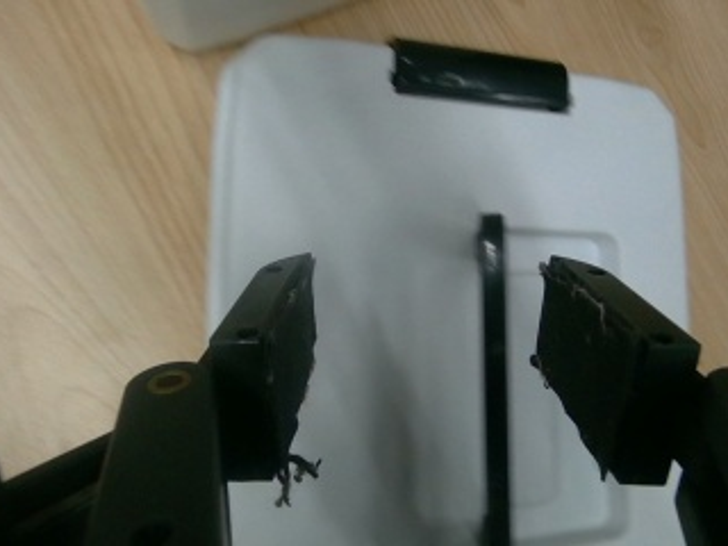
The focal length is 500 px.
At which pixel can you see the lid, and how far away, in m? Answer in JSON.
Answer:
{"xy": [376, 171], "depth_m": 0.160}

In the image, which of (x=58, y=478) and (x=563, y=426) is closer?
(x=58, y=478)

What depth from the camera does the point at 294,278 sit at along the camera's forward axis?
0.299 feet

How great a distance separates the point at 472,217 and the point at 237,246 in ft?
0.254

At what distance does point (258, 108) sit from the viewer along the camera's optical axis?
0.501 feet

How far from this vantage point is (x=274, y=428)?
7.4 centimetres

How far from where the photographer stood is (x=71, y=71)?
6.56 inches

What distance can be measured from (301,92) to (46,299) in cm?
10.5

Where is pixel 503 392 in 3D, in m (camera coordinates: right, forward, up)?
(0.048, 0.167, -0.041)

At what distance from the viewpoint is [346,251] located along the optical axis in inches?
6.17

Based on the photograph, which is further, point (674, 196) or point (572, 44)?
point (572, 44)

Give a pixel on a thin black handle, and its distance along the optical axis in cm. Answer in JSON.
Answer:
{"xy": [490, 376], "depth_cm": 16.6}

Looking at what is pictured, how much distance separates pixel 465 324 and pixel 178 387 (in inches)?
4.47

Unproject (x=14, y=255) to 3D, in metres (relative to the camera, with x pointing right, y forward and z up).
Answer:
(-0.110, 0.159, 0.005)

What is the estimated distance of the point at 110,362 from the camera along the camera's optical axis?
0.535 ft

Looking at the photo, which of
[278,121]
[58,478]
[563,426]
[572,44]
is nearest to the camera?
[58,478]

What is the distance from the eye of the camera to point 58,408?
0.159m

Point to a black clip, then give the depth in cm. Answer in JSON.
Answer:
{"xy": [478, 73], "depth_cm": 17.0}

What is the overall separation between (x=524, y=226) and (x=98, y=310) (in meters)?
0.146

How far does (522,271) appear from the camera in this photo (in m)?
0.175
